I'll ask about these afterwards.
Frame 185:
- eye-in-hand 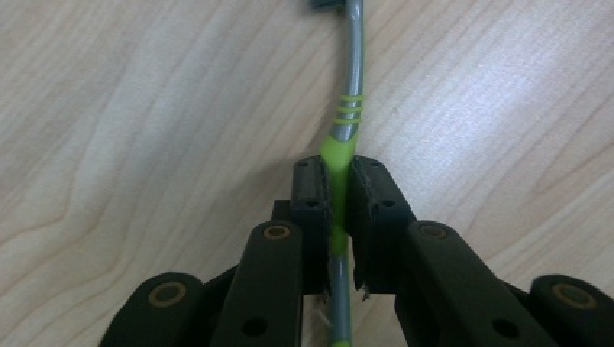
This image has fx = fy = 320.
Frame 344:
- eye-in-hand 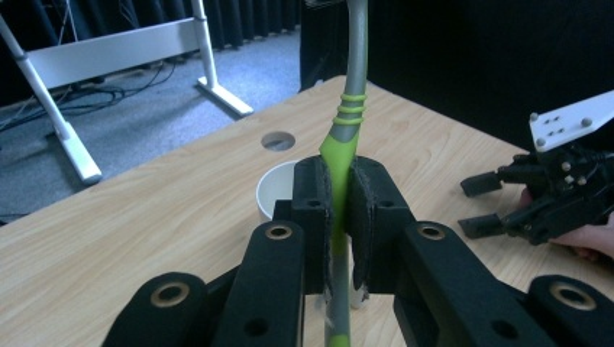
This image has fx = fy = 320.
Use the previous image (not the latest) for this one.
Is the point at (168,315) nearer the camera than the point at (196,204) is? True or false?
true
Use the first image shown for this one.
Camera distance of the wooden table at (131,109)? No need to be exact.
about 10 centimeters
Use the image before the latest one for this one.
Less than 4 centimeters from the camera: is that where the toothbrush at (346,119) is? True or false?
false
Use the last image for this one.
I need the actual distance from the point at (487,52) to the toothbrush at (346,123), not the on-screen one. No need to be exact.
about 129 centimeters
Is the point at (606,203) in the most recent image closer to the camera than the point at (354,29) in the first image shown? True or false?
false
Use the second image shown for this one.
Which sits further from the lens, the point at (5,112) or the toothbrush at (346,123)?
the point at (5,112)
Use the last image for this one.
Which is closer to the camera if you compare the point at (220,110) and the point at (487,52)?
the point at (487,52)
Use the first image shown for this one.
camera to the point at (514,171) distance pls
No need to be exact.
about 11 centimeters
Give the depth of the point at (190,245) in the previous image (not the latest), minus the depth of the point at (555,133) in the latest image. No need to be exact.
-15 centimeters
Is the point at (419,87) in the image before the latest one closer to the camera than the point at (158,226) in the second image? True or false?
true
